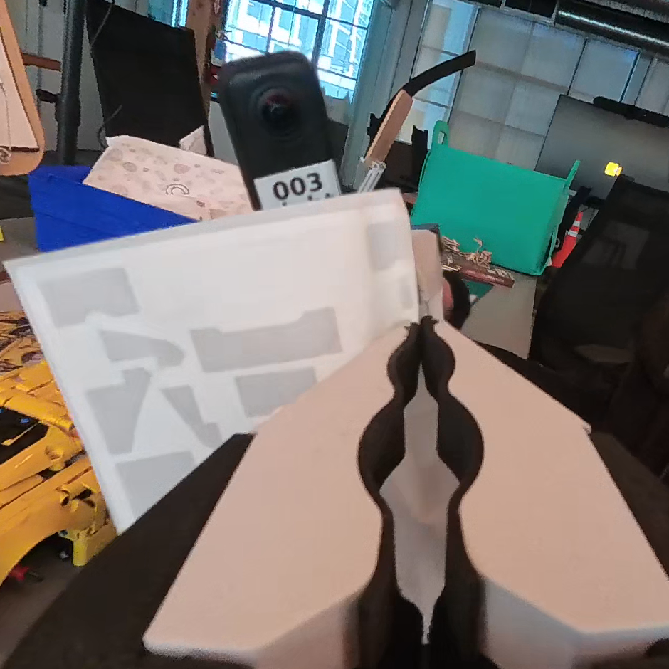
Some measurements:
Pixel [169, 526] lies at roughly 0.08m from the camera.
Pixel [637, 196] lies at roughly 1.41m from the camera.
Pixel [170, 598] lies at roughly 0.07m from the camera.
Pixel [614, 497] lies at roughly 0.08m from the camera.
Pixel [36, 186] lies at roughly 0.77m from the camera.
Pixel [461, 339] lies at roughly 0.12m from the camera.
